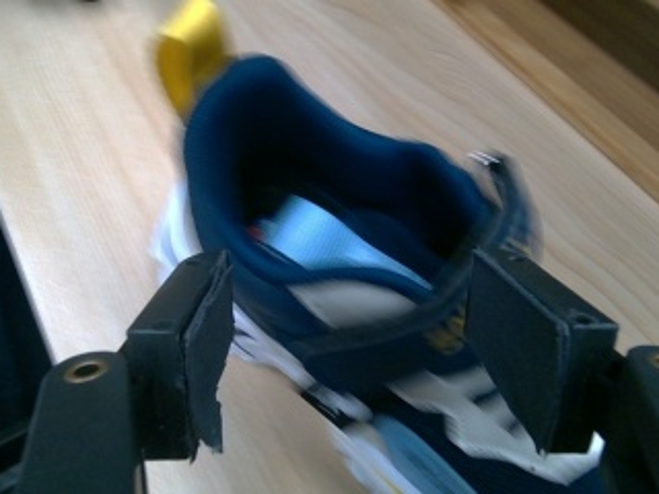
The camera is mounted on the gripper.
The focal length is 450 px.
Operator: How far into the scene is the shoe at (x=332, y=237), counting from the camera (cm)?
Robot: 14.0 cm
Operator: which of pixel (x=15, y=116) and pixel (x=91, y=385) does the camera see from farther away
Robot: pixel (x=15, y=116)
Operator: Tell me how far into the scene pixel (x=15, y=250) sits, measured from the camera. Measure in cm.
Robot: 19.8 cm
Operator: Which sits closer to the camera, pixel (x=108, y=385) or pixel (x=91, y=58), in this frame?
Robot: pixel (x=108, y=385)
Operator: At what distance from the camera does pixel (x=23, y=106) appear (cm)?
Robot: 23.9 cm
